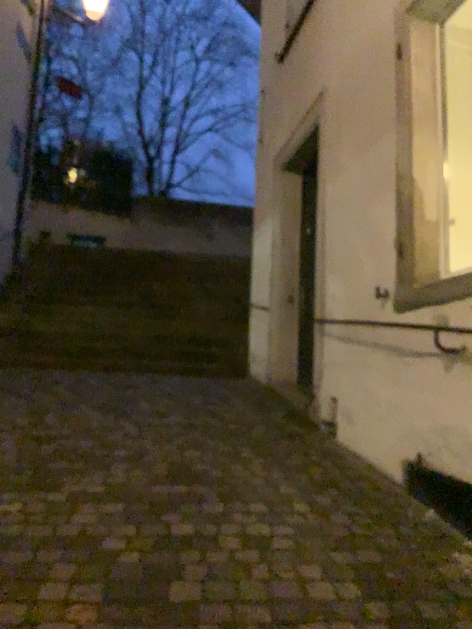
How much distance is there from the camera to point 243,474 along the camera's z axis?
101 inches

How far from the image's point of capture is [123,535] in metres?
1.86

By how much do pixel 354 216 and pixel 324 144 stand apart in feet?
2.63

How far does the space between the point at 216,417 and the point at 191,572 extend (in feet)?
6.58

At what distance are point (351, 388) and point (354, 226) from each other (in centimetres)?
101

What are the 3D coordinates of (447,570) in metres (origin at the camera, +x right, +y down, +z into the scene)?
(0.71, 0.88, 1.78)

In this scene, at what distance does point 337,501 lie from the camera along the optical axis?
7.58ft

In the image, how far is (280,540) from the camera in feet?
6.23

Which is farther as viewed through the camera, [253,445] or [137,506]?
[253,445]

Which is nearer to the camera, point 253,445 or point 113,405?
point 253,445

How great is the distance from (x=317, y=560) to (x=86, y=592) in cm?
75

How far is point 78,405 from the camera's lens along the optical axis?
3807 mm

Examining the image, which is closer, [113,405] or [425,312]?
[425,312]

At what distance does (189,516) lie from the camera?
2053mm

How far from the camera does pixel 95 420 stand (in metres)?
3.43

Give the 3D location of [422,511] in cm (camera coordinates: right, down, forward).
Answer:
(80, 87, 227)

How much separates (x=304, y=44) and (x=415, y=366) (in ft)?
10.7

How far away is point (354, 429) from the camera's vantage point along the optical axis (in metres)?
3.10

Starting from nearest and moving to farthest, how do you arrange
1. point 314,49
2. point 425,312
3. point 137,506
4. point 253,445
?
point 137,506
point 425,312
point 253,445
point 314,49

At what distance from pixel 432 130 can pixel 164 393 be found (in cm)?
276

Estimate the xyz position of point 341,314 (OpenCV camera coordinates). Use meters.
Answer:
(0.69, 0.04, 3.43)

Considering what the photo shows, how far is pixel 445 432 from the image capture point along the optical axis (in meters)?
2.26

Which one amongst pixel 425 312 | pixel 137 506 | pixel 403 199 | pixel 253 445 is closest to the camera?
pixel 137 506
